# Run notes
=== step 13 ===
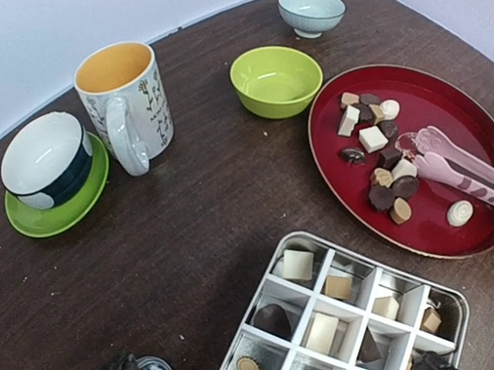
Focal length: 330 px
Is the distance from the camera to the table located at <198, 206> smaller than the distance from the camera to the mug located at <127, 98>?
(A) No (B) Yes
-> (A) No
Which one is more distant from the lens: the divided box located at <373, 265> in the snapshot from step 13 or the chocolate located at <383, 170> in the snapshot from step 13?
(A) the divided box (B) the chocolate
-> (B) the chocolate
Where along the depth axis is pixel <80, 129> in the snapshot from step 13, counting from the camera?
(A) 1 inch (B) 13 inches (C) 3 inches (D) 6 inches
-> (B) 13 inches
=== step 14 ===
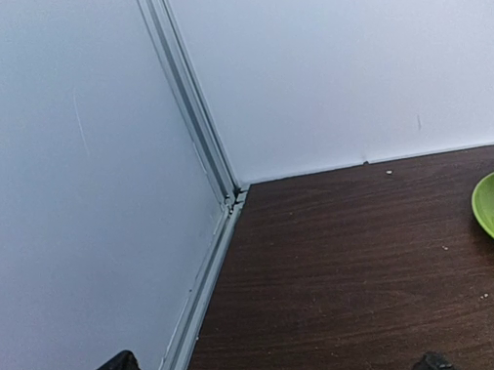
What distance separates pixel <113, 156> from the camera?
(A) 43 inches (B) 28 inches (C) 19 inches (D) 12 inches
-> (D) 12 inches
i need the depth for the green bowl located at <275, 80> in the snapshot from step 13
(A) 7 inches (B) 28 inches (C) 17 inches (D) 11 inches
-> (C) 17 inches
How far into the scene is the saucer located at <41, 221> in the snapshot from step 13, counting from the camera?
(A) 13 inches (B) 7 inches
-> (A) 13 inches
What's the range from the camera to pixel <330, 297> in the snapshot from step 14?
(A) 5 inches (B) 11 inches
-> (B) 11 inches
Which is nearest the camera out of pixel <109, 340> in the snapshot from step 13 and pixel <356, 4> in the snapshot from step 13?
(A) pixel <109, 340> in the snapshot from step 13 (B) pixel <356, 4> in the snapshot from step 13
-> (A) pixel <109, 340> in the snapshot from step 13
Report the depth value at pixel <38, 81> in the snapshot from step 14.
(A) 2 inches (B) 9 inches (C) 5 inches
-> (B) 9 inches
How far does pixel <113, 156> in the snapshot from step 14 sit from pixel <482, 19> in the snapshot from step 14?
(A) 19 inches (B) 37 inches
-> (A) 19 inches
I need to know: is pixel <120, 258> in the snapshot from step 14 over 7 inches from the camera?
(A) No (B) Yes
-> (B) Yes
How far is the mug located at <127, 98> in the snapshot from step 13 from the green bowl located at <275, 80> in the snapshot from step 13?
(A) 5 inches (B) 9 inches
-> (B) 9 inches
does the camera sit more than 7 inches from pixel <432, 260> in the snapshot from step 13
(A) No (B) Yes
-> (B) Yes
